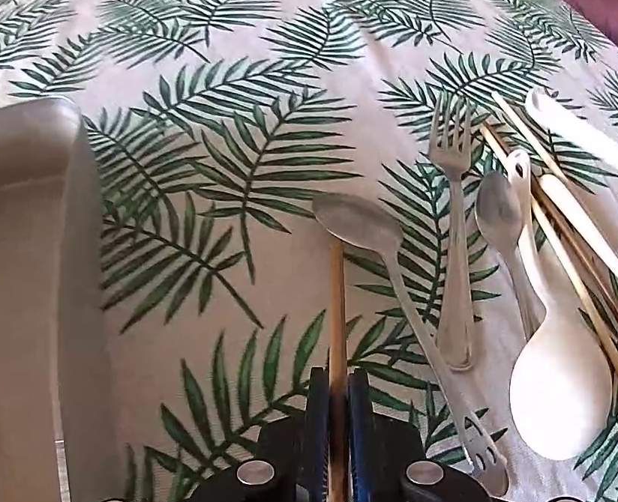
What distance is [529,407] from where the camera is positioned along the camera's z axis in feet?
0.556

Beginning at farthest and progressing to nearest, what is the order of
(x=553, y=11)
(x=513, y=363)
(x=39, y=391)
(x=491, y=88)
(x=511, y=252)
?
(x=553, y=11) → (x=491, y=88) → (x=511, y=252) → (x=513, y=363) → (x=39, y=391)

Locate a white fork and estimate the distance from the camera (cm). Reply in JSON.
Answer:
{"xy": [610, 253], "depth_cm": 22.4}

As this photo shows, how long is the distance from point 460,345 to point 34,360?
191 millimetres

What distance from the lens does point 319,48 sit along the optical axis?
13.05 inches

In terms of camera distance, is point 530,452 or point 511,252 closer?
point 530,452

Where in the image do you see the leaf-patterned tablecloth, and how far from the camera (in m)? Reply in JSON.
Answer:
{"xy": [265, 58], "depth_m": 0.316}

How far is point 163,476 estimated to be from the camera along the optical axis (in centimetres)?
15.4

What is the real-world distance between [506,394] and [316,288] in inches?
3.86

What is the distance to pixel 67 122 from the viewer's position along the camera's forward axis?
0.199 meters

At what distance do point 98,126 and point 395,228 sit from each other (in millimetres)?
192

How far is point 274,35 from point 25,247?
24.5 cm

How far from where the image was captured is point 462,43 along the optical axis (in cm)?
36.4

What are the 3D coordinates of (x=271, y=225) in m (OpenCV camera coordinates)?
(-0.018, -0.012, 0.227)

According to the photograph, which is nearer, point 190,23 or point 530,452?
point 530,452

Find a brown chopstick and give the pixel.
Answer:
(337,298)

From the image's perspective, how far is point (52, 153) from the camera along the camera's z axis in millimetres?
218

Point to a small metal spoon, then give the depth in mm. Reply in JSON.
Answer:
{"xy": [499, 208], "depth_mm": 235}

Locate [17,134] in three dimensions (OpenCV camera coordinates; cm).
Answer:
(-15.4, -6.2, 20.3)

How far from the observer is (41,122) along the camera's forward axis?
201mm

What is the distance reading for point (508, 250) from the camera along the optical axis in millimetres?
230

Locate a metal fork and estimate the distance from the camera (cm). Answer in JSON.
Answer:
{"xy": [453, 223], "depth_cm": 23.5}
